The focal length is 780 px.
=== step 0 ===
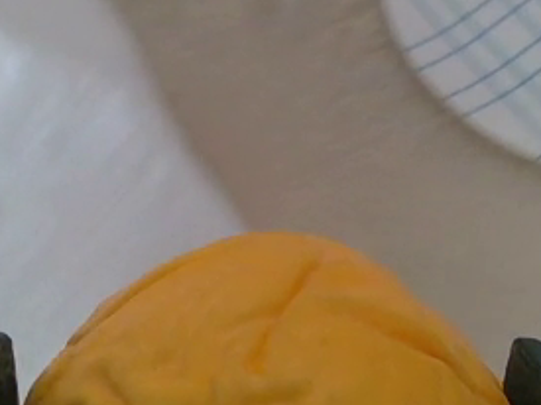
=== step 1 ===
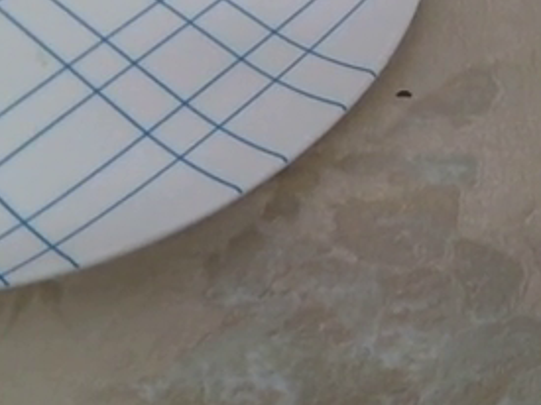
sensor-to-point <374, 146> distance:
18.6 cm
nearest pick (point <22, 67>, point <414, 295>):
Point <414, 295>
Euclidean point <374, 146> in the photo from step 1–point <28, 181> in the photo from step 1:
8.2 cm
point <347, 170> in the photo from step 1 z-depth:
18.3 cm
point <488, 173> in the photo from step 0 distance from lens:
34.7 cm
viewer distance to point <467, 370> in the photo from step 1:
15.8 cm
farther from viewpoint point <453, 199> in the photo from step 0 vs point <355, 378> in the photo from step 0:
Point <453, 199> in the photo from step 0
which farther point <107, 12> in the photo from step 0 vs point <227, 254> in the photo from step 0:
Point <107, 12> in the photo from step 0
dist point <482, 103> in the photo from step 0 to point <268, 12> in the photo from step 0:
13.0 cm
